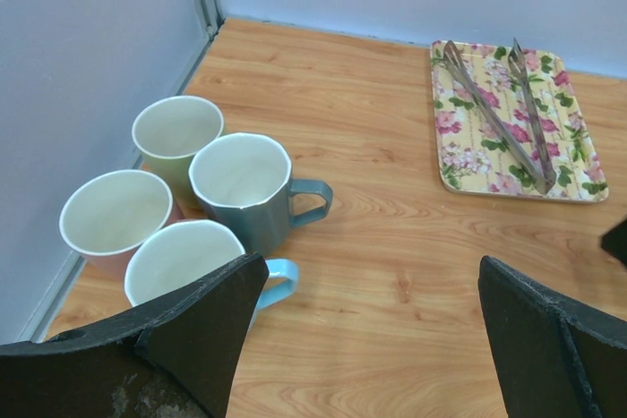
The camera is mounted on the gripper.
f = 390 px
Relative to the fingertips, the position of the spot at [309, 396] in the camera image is lower.
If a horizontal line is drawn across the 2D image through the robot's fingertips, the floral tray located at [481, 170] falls above it.
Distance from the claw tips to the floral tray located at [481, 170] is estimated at 37.7 cm.
